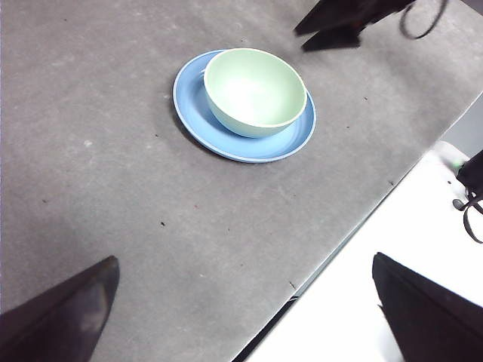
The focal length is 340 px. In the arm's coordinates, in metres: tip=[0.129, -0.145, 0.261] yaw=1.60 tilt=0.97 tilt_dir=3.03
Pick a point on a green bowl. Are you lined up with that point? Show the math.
Green bowl: pixel (257, 93)
Going straight down, the gripper lands at: (199, 357)
Error right in the picture ≈ 0.058 m
Error up in the picture ≈ 0.342 m
Picture right, in the arm's axes = (cos(yaw), sin(yaw)) = (cos(1.60), sin(1.60)) = (-0.029, 1.000)
Picture up, in the arm's axes = (-sin(yaw), cos(yaw)) = (-1.000, -0.029)
Move = error right × picture right + error up × picture up = 0.058 × (-0.029, 1.000) + 0.342 × (-1.000, -0.029) = (-0.344, 0.048) m
Goal = tip + move = (0.129, -0.145) + (-0.344, 0.048) = (-0.215, -0.097) m
Distance to move = √((-0.344)² + 0.048²) = 0.347 m
Lined up (within 0.02 m)? 0.347 ≥ 0.02, so no
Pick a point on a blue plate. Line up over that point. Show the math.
Blue plate: pixel (279, 146)
Going straight down, the gripper lands at: (199, 357)
Error right in the picture ≈ 0.088 m
Error up in the picture ≈ 0.254 m
Picture right, in the arm's axes = (cos(yaw), sin(yaw)) = (cos(1.60), sin(1.60)) = (-0.029, 1.000)
Picture up, in the arm's axes = (-sin(yaw), cos(yaw)) = (-1.000, -0.029)
Move = error right × picture right + error up × picture up = 0.088 × (-0.029, 1.000) + 0.254 × (-1.000, -0.029) = (-0.257, 0.081) m
Goal = tip + move = (0.129, -0.145) + (-0.257, 0.081) = (-0.128, -0.064) m
Distance to move = √((-0.257)² + 0.081²) = 0.269 m
Already lined up (within 0.02 m)? 0.269 ≥ 0.02, so no
